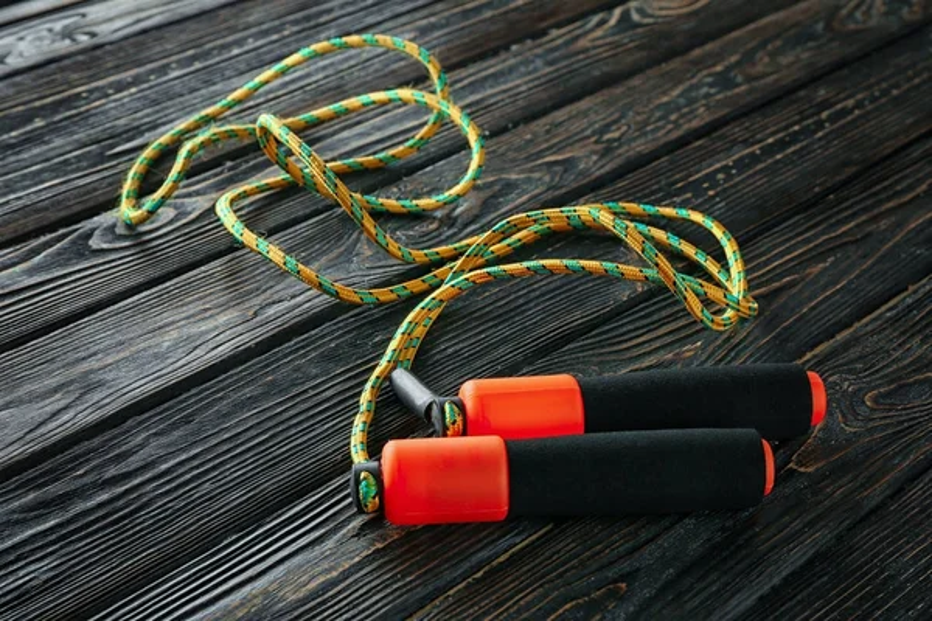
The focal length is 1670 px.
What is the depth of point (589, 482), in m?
0.646
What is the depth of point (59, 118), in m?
0.874
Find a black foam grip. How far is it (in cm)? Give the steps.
Position in the image: (636, 472)
Opposite edges: (508, 475), (763, 466)
Apparent size = √((763 - 508)² + (475 - 466)²) = 255 px
Real size ≈ 9.9 cm
Depth = focal length · real size / apparent size = 1670 · 9.9 / 255 = 64.8 cm
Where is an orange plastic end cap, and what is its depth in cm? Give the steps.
Position in the image: (445, 480)
Opposite edges: (382, 482), (507, 477)
Apparent size = √((507 - 382)² + (482 - 477)²) = 125 px
Real size ≈ 4.8 cm
Depth = focal length · real size / apparent size = 1670 · 4.8 / 125 = 64.1 cm
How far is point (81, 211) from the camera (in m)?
0.811
